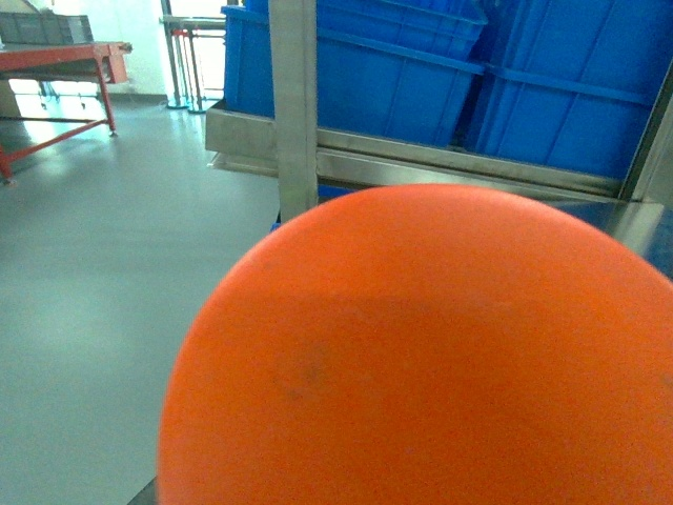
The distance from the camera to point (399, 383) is 61mm.
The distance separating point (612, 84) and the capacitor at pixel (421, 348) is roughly 869mm.
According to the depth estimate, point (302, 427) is 60mm from the camera.
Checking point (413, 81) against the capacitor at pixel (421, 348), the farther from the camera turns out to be point (413, 81).
